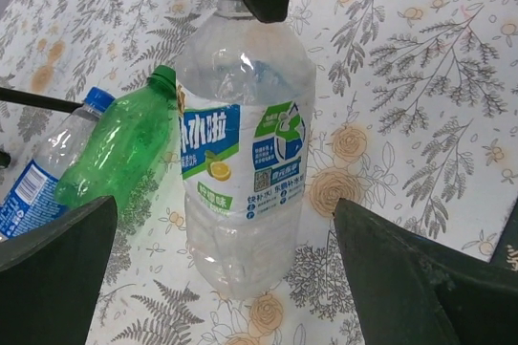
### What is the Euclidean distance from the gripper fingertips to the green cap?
24.0cm

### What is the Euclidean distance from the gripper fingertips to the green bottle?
20.5cm

